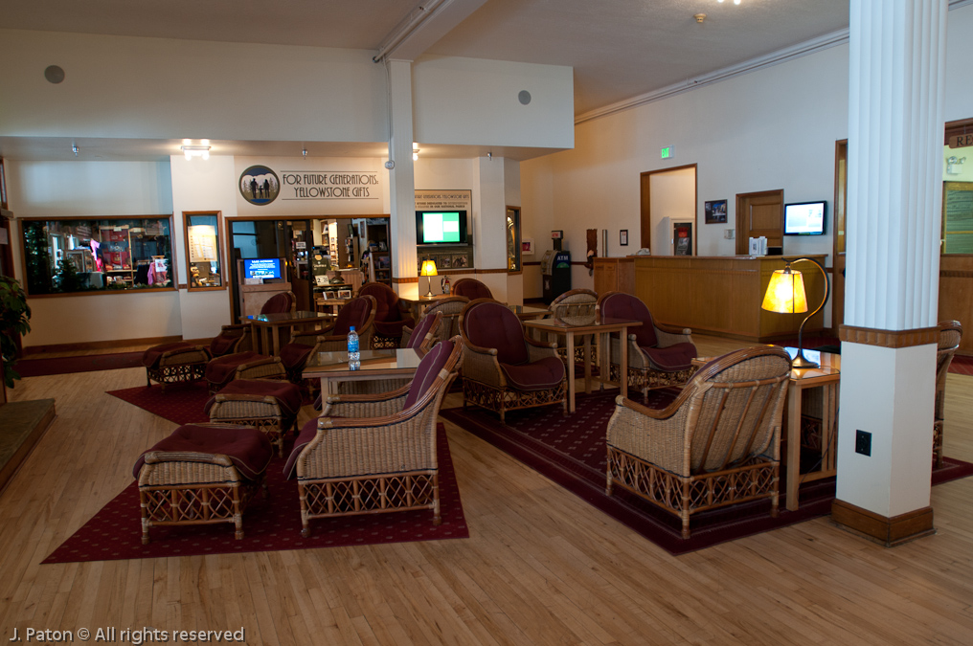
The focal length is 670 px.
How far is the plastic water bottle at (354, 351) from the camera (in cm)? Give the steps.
Opposite edges: (351, 325), (354, 370)
Actual span: about 31.2 cm
Span in the image = sqrt((354 - 351)^2 + (370 - 325)^2) = 45 px
Depth = focal length * actual span / span in the image = 670 * 31.2 / 45 = 464.5 cm
